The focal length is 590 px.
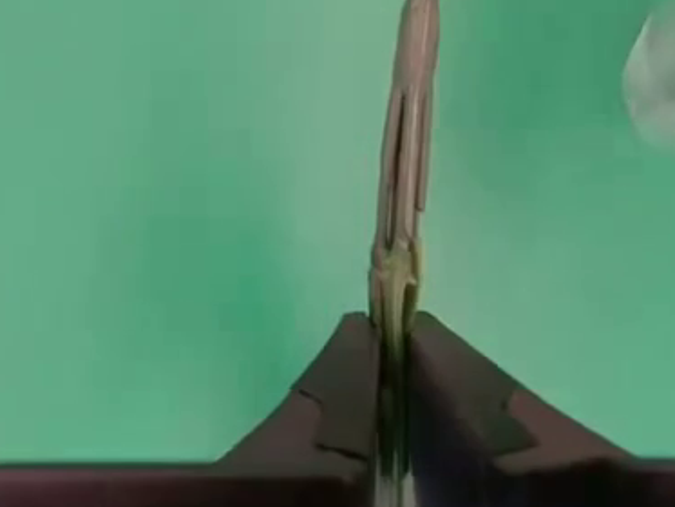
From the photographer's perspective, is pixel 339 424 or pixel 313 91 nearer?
pixel 339 424

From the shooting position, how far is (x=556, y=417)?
0.068m

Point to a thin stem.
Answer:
(406, 142)

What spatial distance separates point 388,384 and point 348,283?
12.7 centimetres

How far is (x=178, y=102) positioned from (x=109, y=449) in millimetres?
128

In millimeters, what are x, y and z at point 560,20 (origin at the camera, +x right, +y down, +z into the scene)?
(88, -92, 232)

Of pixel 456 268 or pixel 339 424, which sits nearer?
pixel 339 424

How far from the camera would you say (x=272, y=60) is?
8.38 inches

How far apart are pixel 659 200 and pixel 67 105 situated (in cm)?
23.3

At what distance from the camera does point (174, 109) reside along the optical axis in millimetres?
208

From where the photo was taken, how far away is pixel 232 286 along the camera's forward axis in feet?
0.705

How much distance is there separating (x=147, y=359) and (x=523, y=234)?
0.498 feet

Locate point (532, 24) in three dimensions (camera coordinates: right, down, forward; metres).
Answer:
(0.076, -0.090, 0.230)

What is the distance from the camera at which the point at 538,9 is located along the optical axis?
0.754 ft

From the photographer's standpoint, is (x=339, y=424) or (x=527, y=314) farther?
(x=527, y=314)

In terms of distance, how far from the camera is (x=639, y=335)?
246mm

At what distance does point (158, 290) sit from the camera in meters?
0.210

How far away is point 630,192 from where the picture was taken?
241 millimetres
